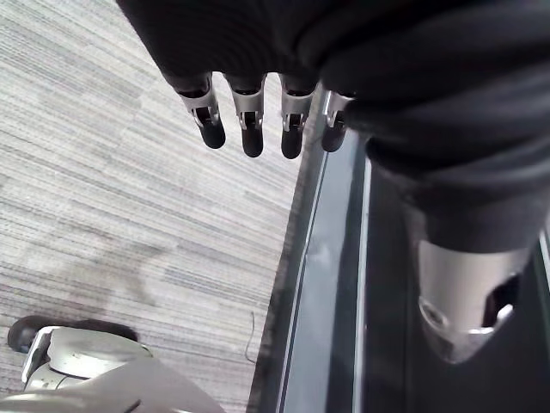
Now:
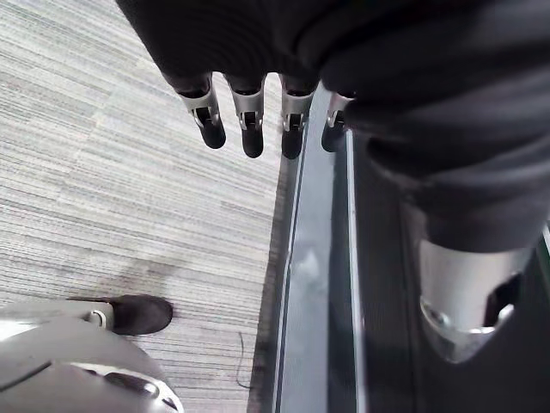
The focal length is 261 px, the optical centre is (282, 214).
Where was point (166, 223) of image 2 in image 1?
[196, 205]
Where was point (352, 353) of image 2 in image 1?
[354, 341]
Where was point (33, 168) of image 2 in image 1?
[83, 140]
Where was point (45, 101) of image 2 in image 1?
[97, 79]
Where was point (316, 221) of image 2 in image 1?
[333, 219]
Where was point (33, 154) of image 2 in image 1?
[84, 127]
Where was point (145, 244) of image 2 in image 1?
[177, 222]
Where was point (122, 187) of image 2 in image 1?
[160, 167]
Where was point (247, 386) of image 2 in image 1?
[254, 361]
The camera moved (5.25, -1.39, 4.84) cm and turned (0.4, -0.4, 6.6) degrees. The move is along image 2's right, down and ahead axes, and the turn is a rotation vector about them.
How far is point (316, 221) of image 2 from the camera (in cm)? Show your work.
Match in image 1: (333, 219)
Lens distortion: small
Corrected for the turn = (333, 219) rotated by (-0.4, 0.4, -6.6) degrees = (335, 215)
Disparity in x = 335 - 316 = 19 px
Pixels from centre = 335 - 282 = 53 px
Depth = (focal length × move right - pixels from centre × move ahead) / disparity = (261 × 5.25 - 53 × 4.84) / 19 = (1370.25 - 256.52) / 19 = 1113.73 / 19 = 58.6 cm
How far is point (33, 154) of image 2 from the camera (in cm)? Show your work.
Match in image 1: (84, 127)
Lens distortion: small
Corrected for the turn = (84, 127) rotated by (-0.4, 0.4, -6.6) degrees = (79, 153)
Disparity in x = 79 - 33 = 46 px
Pixels from centre = 79 - 282 = -203 px
Depth = (focal length × move right - pixels from centre × move ahead) / disparity = (261 × 5.25 - (-203) × 4.84) / 46 = (1370.25 - (-982.52)) / 46 = 2352.77 / 46 = 51.1 cm
